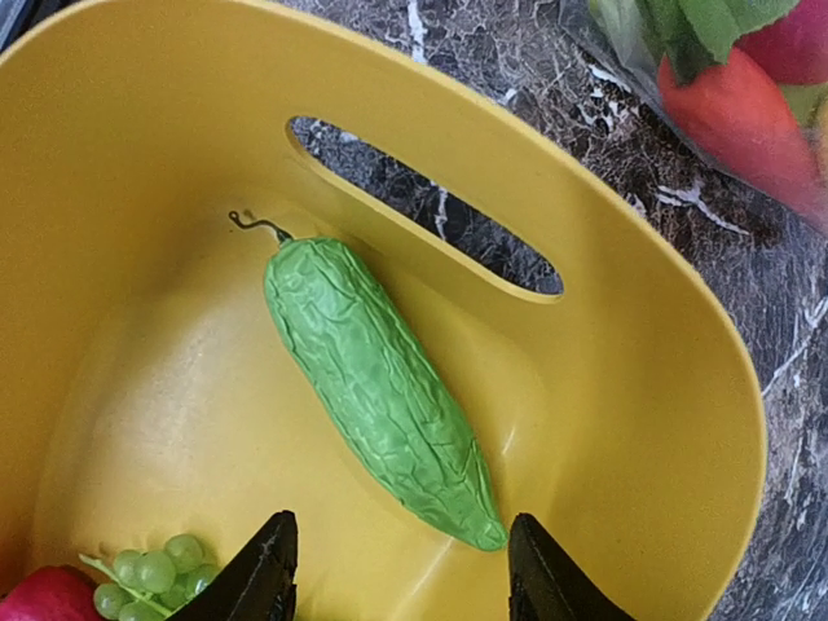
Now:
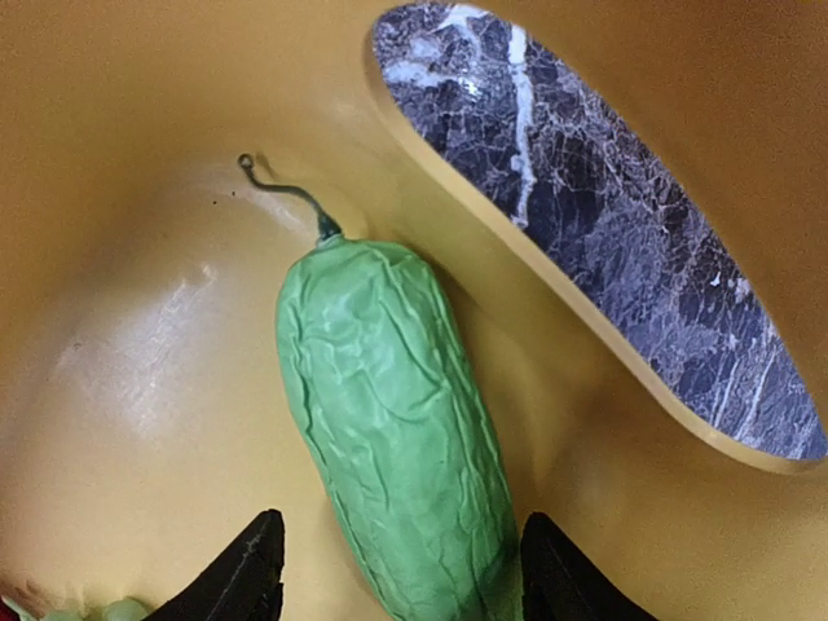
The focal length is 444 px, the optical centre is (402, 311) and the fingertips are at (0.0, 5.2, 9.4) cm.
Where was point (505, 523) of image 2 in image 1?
[434, 391]
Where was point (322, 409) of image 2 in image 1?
[297, 331]
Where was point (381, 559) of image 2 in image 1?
[354, 425]
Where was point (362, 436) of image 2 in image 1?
[319, 339]
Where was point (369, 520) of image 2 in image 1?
[339, 397]
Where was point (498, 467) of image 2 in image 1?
[418, 353]
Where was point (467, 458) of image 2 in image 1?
[385, 341]
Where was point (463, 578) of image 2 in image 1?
[411, 431]
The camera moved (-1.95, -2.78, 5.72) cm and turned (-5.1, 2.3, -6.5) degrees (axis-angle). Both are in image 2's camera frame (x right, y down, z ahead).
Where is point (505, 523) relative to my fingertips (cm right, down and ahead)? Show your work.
In image 1: (434, 391)
Lens distortion: too large to triangulate
Depth by eye ~ 8.5 cm
Right of the camera ~ 2.2 cm
Down from the camera ~ 4.5 cm
From the fingertips = (right, down, depth) - fingertips = (2.2, 4.5, 8.5) - (0.0, 5.2, 9.4) = (2.2, -0.7, -0.9) cm
Between the fingers? maybe
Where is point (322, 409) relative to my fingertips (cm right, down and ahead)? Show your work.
In image 1: (297, 331)
Lens distortion: small
With the camera's turn undone = (297, 331) rotated by (5.1, -2.3, 6.5) degrees = (279, 278)
Shift in y = 278 - 409 = -131 px
Pixels from centre = 278 - 311 = -33 px
Depth = (focal length * move down - pixels from centre * move ahead) / shift = (444 * (-2.78) - (-33) * 5.72) / (-131) = (-1234.32 - (-188.76)) / (-131) = -1045.56 / (-131) = 8.0 cm
Right of the camera = (x - centre x) * depth / focal length = (322 - 402) * 8.0 / 444 = -1.4 cm
Down from the camera = (y - centre y) * depth / focal length = (409 - 311) * 8.0 / 444 = 1.8 cm
From the fingertips = (right, down, depth) - fingertips = (-1.4, 1.8, 8.0) - (0.0, 5.2, 9.4) = (-1.4, -3.4, -1.4) cm
Between the fingers? no
